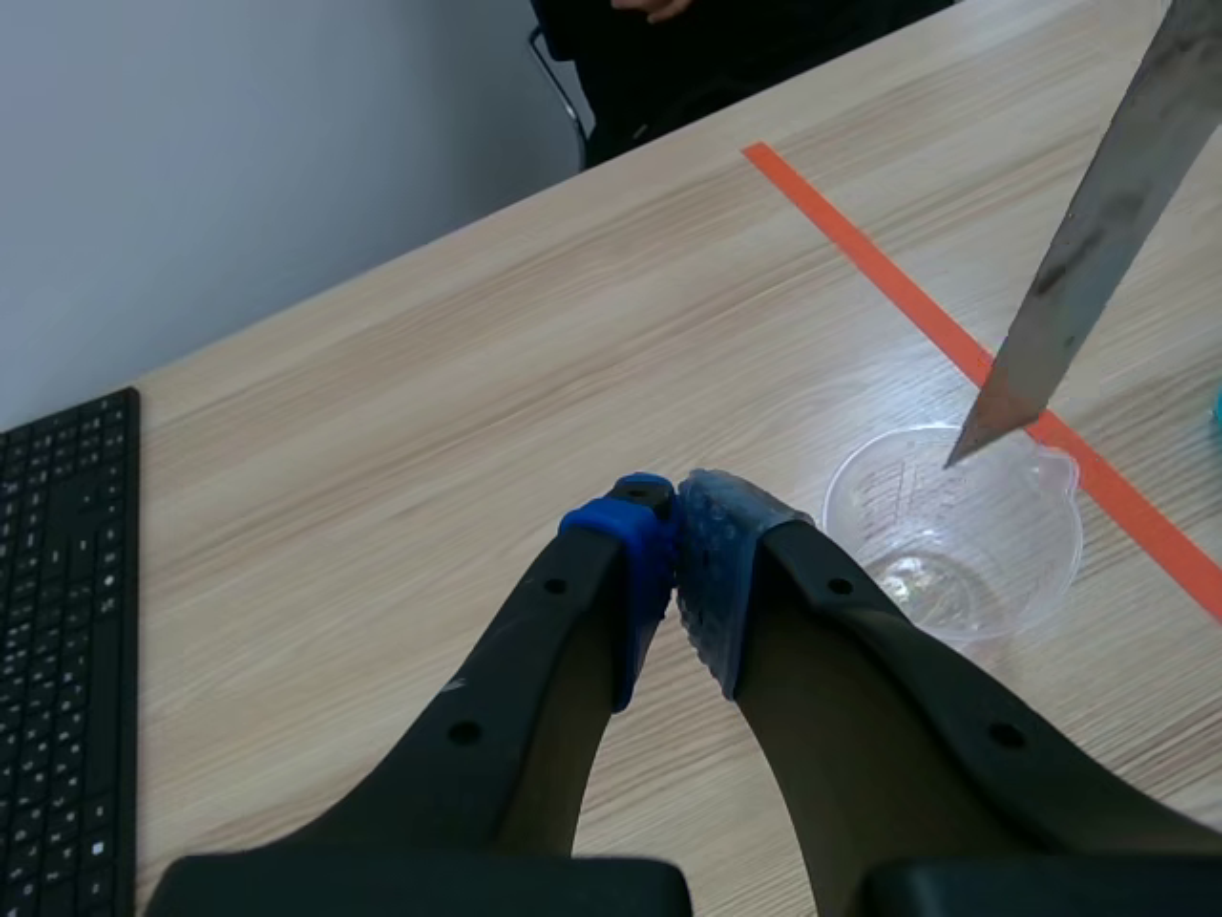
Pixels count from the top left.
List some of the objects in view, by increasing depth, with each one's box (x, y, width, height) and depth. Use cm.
1. metal blade: [947, 0, 275, 466], 13.3 cm
2. orange tape strip: [743, 143, 479, 478], 33.9 cm
3. clear plastic measuring cup: [821, 426, 262, 216], 35.6 cm
4. black keyboard: [0, 390, 139, 527], 52.8 cm

